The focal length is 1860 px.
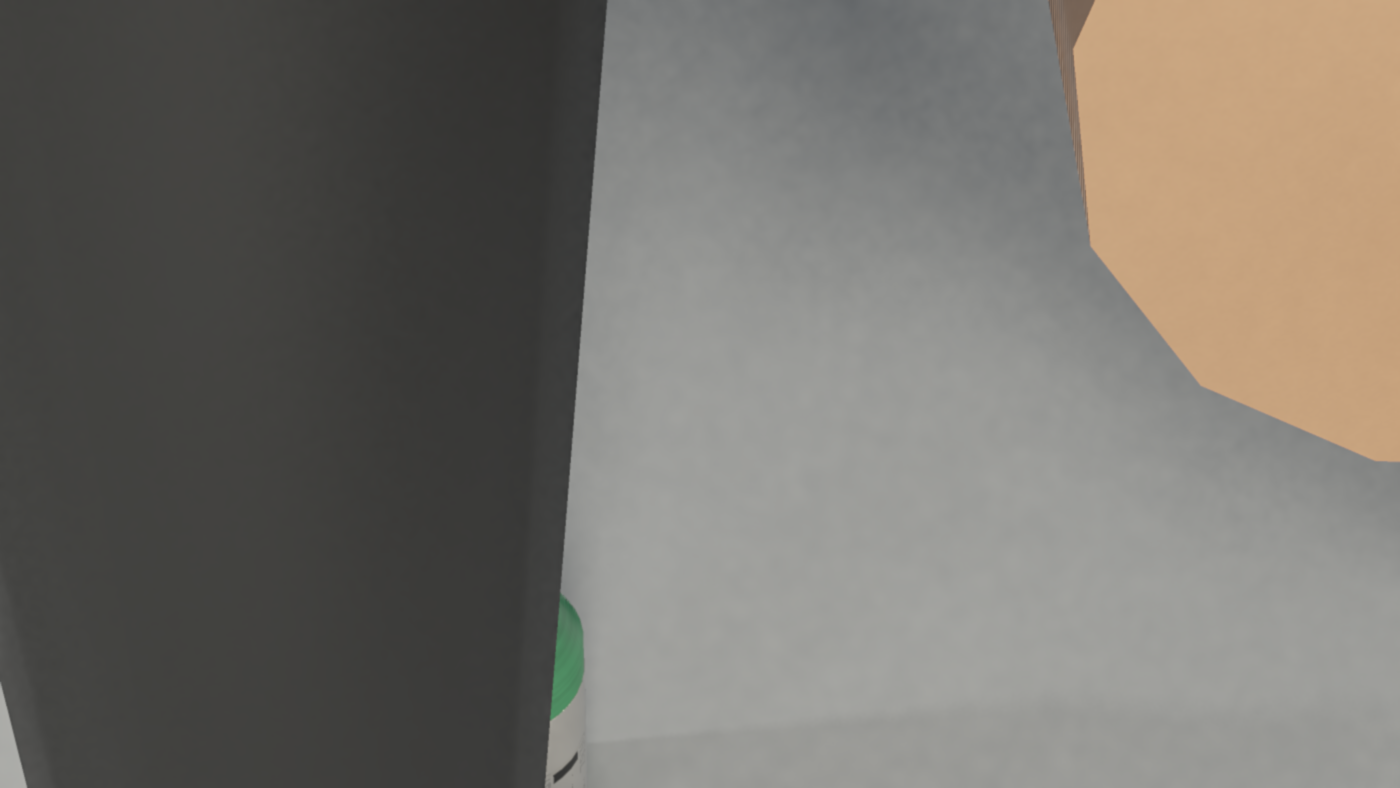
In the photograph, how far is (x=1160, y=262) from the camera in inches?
7.53

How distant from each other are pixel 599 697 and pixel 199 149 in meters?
0.490

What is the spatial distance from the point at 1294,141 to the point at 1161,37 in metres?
0.019

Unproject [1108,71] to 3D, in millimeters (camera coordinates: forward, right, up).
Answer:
(176, 39, 30)

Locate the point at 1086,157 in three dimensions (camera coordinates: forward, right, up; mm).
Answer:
(183, 38, 23)

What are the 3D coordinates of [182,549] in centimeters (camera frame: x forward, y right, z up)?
(21.3, -5.9, -1.8)

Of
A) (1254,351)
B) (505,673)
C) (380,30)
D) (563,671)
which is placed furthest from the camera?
(563,671)

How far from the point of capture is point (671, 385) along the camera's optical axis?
763 millimetres

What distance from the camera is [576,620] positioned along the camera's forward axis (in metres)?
0.550

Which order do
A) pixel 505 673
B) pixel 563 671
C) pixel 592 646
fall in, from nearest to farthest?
pixel 505 673 → pixel 563 671 → pixel 592 646

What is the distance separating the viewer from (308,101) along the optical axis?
173mm

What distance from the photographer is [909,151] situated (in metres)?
0.885

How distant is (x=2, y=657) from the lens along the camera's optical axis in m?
0.257

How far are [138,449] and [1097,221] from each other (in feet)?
0.343

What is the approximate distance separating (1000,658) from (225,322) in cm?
51.0

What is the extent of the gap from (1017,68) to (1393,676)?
0.392m

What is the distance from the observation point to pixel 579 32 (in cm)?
19.8

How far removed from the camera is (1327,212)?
0.186 meters

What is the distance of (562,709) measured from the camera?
54.6 cm

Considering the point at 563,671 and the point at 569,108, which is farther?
the point at 563,671

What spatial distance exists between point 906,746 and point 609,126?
376mm

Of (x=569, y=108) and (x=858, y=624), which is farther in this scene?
(x=858, y=624)
